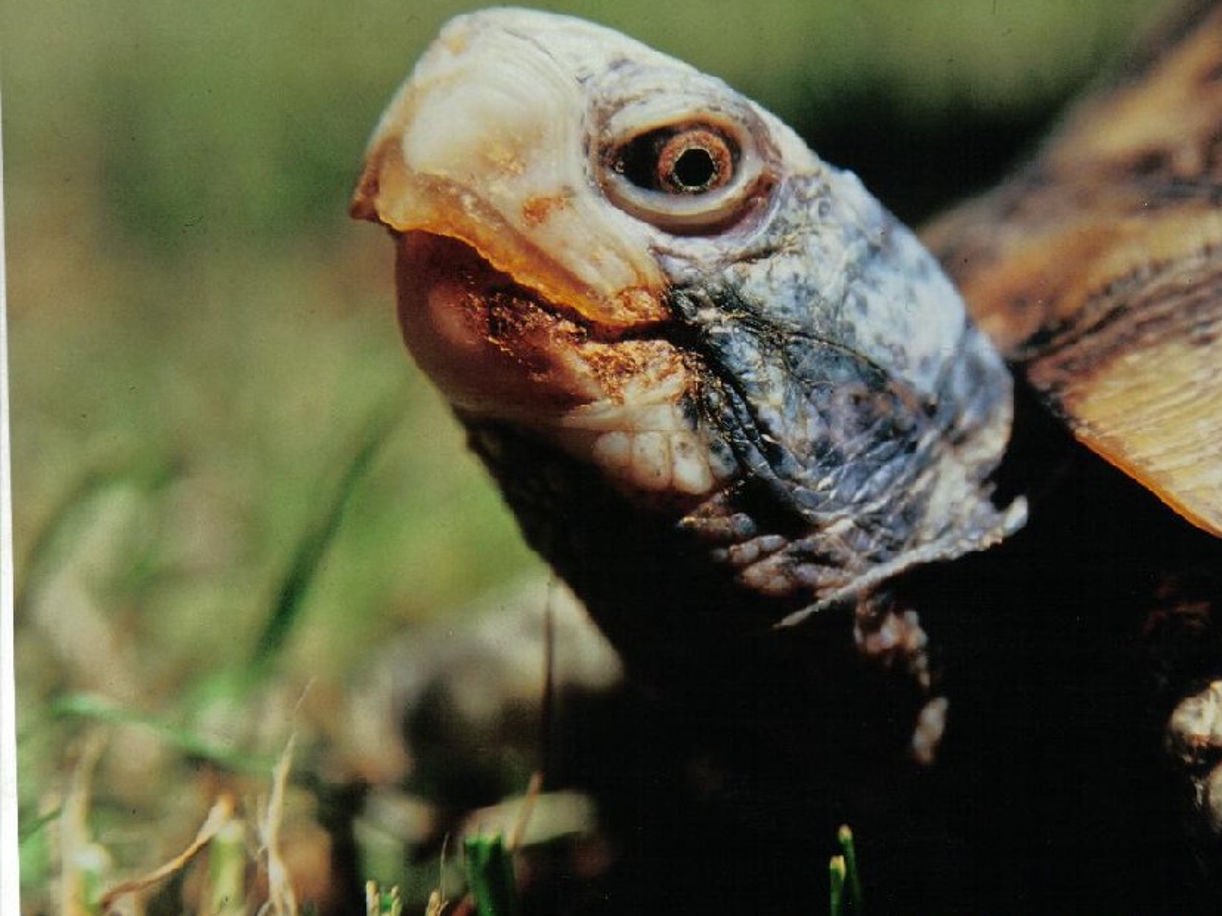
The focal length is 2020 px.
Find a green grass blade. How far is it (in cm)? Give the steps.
Pixel: (318, 547)
Edges: (253, 674), (398, 399)
Apparent span = sqrt((398 - 253)^2 + (674 - 399)^2) = 311 px
True span ≈ 1.6 cm
Depth = focal length * true span / apparent span = 2020 * 1.6 / 311 = 10.4 cm
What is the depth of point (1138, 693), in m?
0.088
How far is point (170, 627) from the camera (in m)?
0.116
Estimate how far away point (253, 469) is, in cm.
13.5
